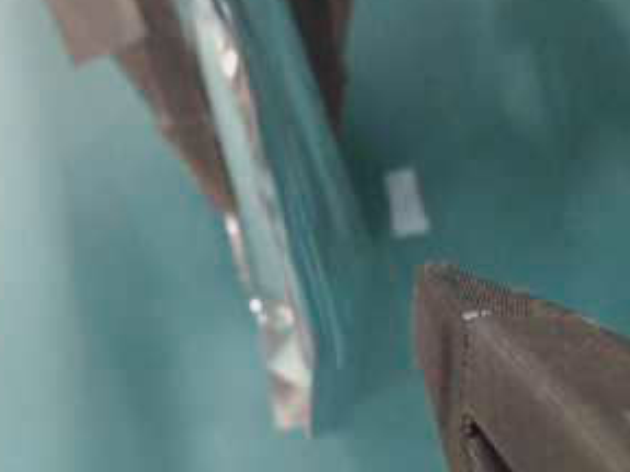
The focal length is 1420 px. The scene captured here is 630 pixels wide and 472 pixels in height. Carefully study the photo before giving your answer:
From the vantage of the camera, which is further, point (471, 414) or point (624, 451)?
point (471, 414)

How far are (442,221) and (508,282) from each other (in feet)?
0.078

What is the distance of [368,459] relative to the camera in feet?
1.208

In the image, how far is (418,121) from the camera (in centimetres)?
39.2

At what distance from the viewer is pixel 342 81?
0.327 m

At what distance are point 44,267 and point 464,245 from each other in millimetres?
114

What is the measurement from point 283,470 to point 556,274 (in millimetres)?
88

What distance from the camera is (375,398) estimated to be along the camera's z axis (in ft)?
1.221

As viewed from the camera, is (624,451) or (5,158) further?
(5,158)

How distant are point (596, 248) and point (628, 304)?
0.017m

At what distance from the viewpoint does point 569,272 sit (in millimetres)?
379

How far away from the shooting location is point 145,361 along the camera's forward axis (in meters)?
0.377

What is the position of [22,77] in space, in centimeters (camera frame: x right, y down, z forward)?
(-8.3, -4.5, 40.0)

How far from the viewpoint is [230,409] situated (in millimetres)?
373

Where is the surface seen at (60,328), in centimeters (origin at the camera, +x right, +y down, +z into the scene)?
(-6.9, 2.5, 38.1)

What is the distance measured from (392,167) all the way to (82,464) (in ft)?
0.378

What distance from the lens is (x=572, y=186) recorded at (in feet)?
1.263

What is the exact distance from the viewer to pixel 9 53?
0.402 m

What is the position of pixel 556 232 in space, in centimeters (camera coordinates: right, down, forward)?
(6.4, -0.1, 38.2)

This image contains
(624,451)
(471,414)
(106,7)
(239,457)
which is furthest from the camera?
(239,457)

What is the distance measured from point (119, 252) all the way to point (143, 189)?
0.019m

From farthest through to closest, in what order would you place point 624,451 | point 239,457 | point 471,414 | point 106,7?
point 239,457, point 106,7, point 471,414, point 624,451
